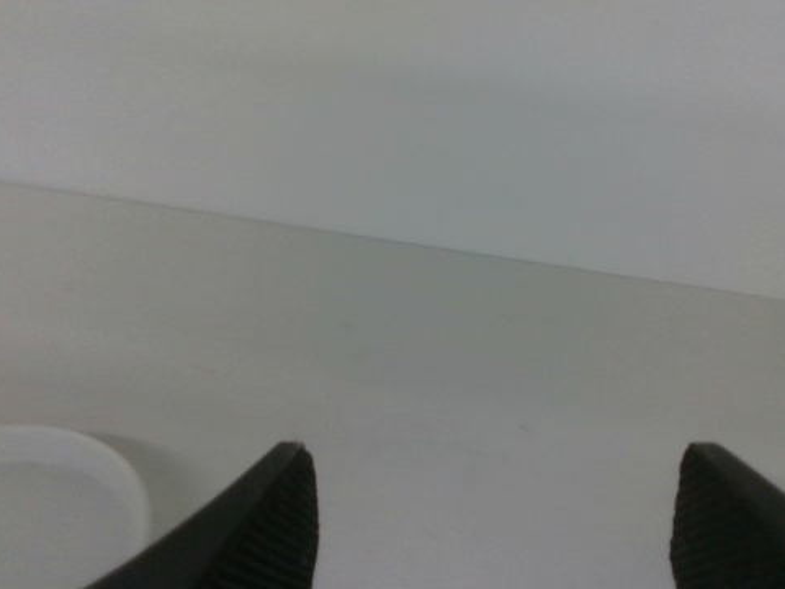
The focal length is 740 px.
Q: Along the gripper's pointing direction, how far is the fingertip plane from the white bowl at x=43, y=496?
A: About 24.7 centimeters
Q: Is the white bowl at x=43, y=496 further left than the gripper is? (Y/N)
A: Y
